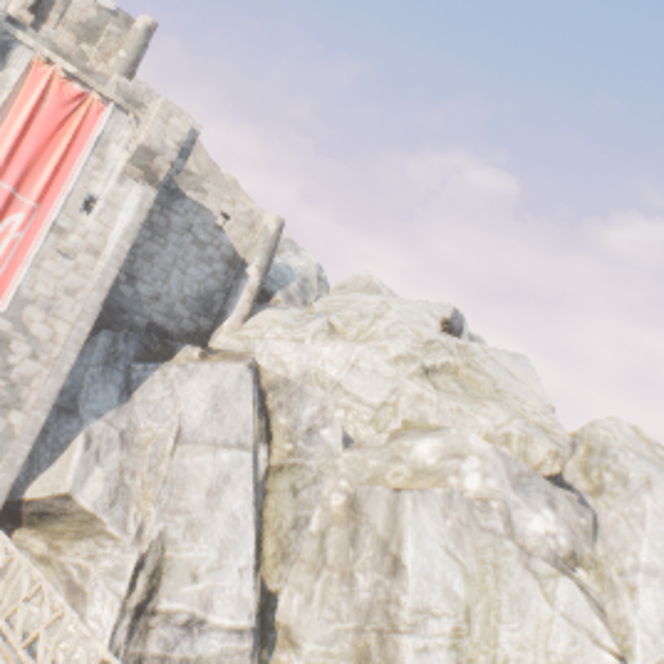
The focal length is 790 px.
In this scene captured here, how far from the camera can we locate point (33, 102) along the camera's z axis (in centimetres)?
2341

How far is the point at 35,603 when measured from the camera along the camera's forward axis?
954 inches

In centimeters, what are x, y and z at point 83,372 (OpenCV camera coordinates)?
(-875, 136, 2752)

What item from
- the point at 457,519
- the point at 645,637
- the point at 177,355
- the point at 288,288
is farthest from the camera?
the point at 288,288

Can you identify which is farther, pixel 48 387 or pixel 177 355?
pixel 177 355

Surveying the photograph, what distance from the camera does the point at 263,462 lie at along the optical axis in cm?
2837

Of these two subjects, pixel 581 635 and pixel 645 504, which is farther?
pixel 645 504

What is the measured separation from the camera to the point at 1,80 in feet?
75.6

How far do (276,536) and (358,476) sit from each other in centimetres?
344

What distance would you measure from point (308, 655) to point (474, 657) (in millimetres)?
4567

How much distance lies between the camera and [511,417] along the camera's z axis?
104 ft

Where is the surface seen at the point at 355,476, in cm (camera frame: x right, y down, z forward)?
(53, 460, 2910)

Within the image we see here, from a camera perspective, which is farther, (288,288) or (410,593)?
(288,288)

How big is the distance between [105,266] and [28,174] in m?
3.95

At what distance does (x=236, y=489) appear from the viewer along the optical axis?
27310 mm

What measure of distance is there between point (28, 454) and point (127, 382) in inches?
166

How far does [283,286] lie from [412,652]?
14.7 m

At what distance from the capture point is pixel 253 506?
27.2 m

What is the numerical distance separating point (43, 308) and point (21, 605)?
39.4 feet

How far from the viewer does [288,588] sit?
26.8m

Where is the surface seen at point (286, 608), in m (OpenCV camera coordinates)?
(-1.67, 8.00, 26.44)

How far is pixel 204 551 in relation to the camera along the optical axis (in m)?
26.2

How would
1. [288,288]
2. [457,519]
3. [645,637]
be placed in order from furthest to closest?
[288,288], [457,519], [645,637]
